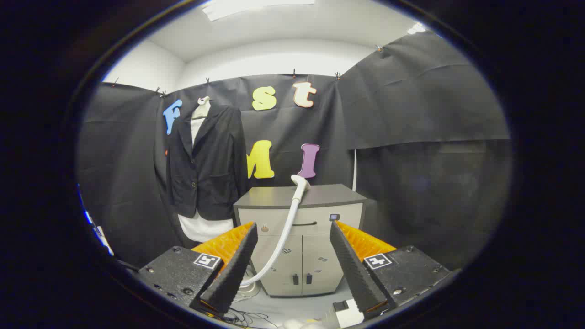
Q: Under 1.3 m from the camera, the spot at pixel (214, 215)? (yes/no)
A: Yes
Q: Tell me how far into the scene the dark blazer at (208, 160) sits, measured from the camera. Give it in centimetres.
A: The range from the camera to the dark blazer at (208, 160) is 60.4 cm.
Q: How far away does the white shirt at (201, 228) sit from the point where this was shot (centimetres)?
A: The white shirt at (201, 228) is at a depth of 56.6 cm.
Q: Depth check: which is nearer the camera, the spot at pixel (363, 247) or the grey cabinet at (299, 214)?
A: Looking at the spot at pixel (363, 247) and the grey cabinet at (299, 214), the camera sits closer to the spot at pixel (363, 247).
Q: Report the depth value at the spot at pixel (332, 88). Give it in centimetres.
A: The spot at pixel (332, 88) lies at roughly 110.7 cm from the camera.
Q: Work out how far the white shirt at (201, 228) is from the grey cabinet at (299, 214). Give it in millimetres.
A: The actual distance between the white shirt at (201, 228) and the grey cabinet at (299, 214) is close to 520 mm.
